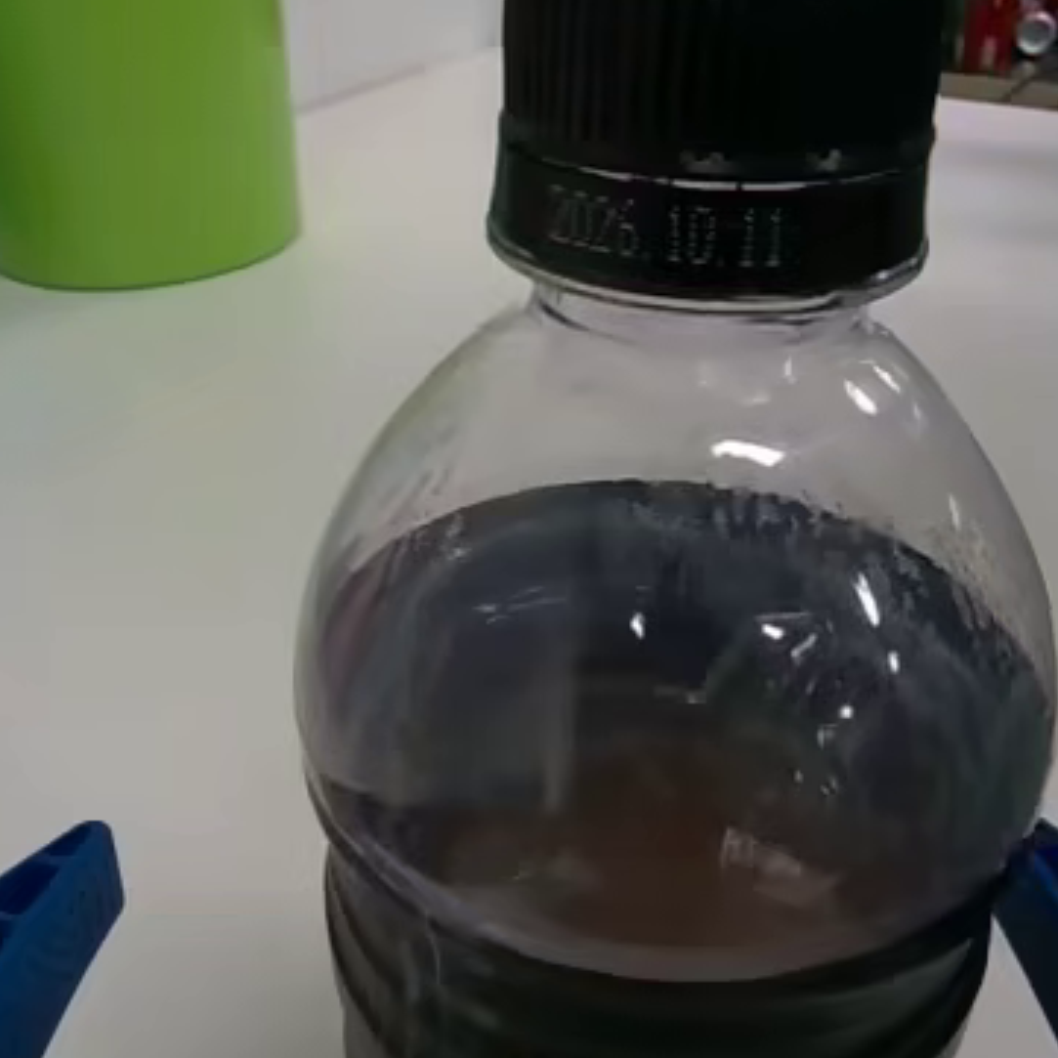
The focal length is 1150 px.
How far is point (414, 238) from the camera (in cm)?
56.1
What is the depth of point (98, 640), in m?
0.304
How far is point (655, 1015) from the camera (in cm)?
8.7
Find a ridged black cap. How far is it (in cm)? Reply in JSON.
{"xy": [655, 95], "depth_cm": 7.1}
